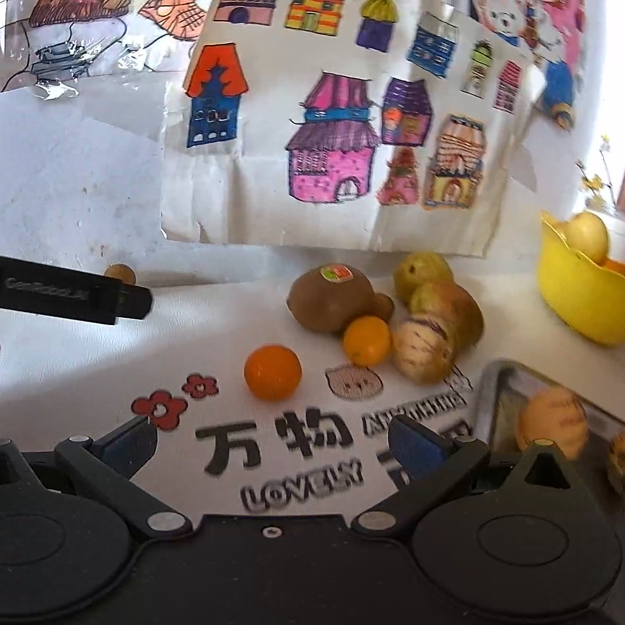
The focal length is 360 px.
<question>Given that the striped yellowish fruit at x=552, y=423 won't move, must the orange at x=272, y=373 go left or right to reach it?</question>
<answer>right</answer>
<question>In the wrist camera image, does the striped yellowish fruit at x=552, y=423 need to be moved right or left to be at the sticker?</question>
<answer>left</answer>
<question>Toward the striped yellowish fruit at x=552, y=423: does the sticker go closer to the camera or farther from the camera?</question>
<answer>closer</answer>
